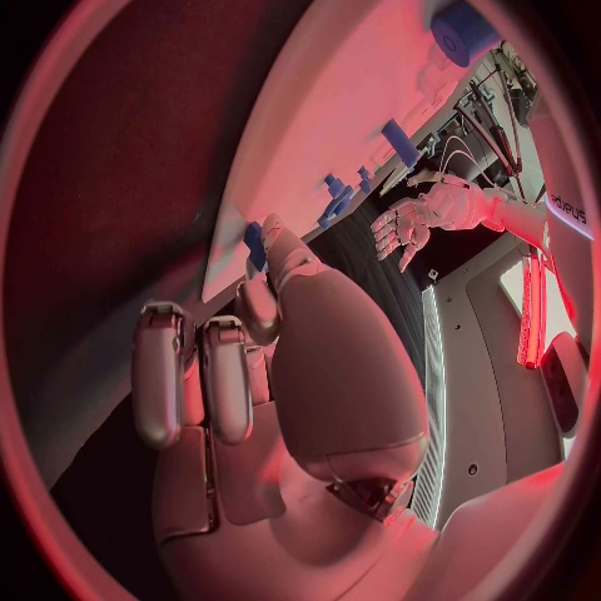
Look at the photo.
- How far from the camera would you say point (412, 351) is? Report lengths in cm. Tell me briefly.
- The distance between the lens and point (412, 351) is 140.3 centimeters.
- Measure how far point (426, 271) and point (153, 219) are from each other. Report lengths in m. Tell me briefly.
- The distance separating point (426, 271) and point (153, 219) is roughly 3.438 meters.
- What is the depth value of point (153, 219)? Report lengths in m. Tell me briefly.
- The camera is separated from point (153, 219) by 0.055 meters.
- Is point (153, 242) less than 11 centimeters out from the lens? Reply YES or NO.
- YES
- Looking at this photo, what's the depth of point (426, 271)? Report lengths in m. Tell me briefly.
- The distance from the camera to point (426, 271) is 2.475 meters.
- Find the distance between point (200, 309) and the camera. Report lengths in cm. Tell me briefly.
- Seen from the camera, point (200, 309) lies at a depth of 18.2 centimeters.
